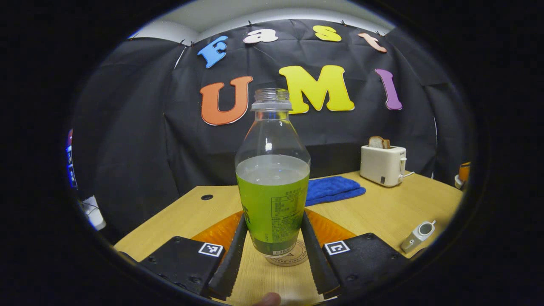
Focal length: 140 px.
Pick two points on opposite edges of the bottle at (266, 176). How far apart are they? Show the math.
Real size ~ 5.5 cm
Edge pixels: (236, 175), (308, 178)
Apparent size = sqrt((308 - 236)**2 + (178 - 175)**2) = 72 px
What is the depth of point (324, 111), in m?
0.516
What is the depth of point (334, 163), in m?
0.547
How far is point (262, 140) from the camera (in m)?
0.096
